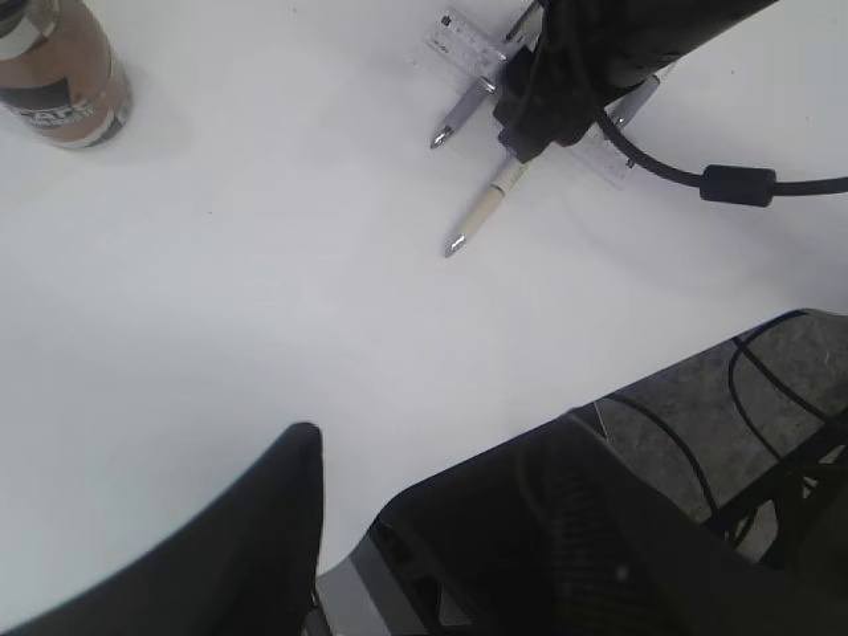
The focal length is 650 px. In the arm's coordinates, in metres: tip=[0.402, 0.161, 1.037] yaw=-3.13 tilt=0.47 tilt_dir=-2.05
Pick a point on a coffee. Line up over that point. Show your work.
Coffee: at (62, 78)
Spot straight below the gripper: (323, 367)
Error right in the picture ≈ -0.119 m
Error up in the picture ≈ 0.131 m
Picture right, in the arm's axes = (cos(yaw), sin(yaw)) = (cos(-3.13), sin(-3.13)) = (-1.000, -0.012)
Picture up, in the arm's axes = (-sin(yaw), cos(yaw)) = (0.012, -1.000)
Move = error right * picture right + error up * picture up = -0.119 * (-1.000, -0.012) + 0.131 * (0.012, -1.000) = (0.121, -0.130) m
Goal = tip + move = (0.402, 0.161) + (0.121, -0.130) = (0.523, 0.031) m
Length of the move = sqrt(0.121^2 + (-0.130)^2) = 0.178 m
Lined up already (within 0.02 m)? 0.178 >= 0.02, so no
